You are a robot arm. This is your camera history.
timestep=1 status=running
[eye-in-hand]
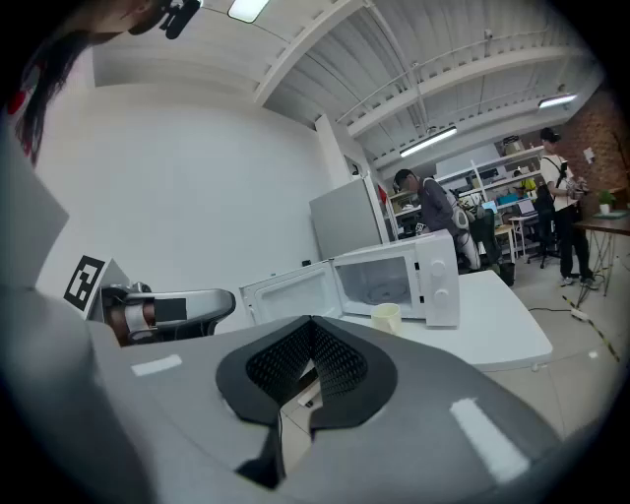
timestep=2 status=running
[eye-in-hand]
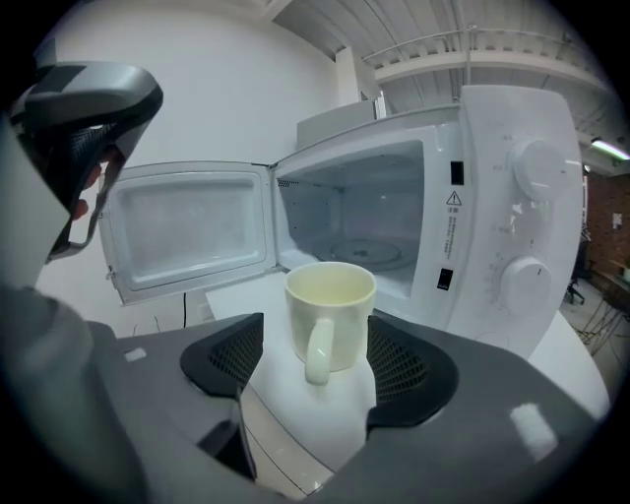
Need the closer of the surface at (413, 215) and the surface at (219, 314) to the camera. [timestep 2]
The surface at (219, 314).

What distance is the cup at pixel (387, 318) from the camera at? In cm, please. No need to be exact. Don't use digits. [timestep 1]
Thirty-three centimetres.

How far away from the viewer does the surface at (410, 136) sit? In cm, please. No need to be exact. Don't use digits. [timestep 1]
Two hundred eighteen centimetres.

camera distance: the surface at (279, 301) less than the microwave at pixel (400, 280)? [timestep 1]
Yep.

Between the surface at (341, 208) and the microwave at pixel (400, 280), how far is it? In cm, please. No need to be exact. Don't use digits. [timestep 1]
Sixty-two centimetres.

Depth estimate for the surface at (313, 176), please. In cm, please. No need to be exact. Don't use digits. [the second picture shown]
Thirty-three centimetres.

